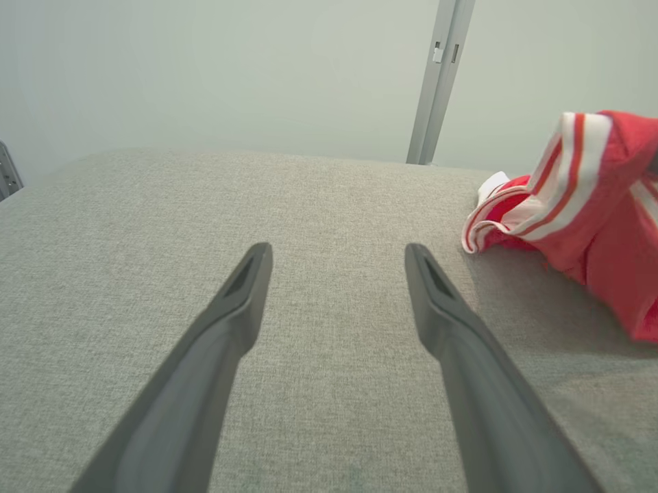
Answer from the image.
Give the depth of the spot at pixel <19, 477> relative to the camera. Report lengths in mm. Format: JSON -> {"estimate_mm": 152}
Give the depth of the spot at pixel <64, 273> relative to the camera. Report lengths in mm. Format: JSON -> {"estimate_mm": 246}
Give the depth of the spot at pixel <221, 192> relative to the camera. Report lengths in mm. Format: JSON -> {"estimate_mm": 350}
Give the depth of the spot at pixel <380, 296> relative to the camera. Report lengths in mm. Format: JSON -> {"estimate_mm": 246}
Give the depth of the spot at pixel <187, 259> relative to the camera. Report lengths in mm. Format: JSON -> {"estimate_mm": 264}
Give the depth of the spot at pixel <90, 299> relative to the camera. Report lengths in mm. Format: JSON -> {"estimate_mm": 229}
